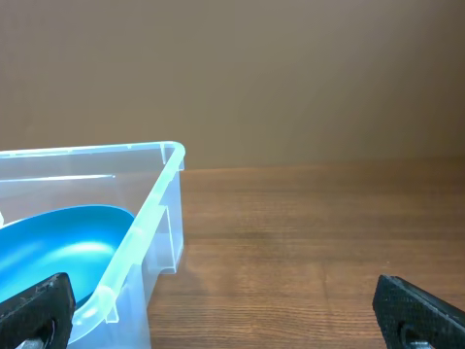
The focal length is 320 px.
- The blue bowl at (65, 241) right of the gripper? (yes/no)
- No
- 15 centimetres forward along the gripper axis — would that still leave it short of the blue bowl? (yes/no)
- Yes
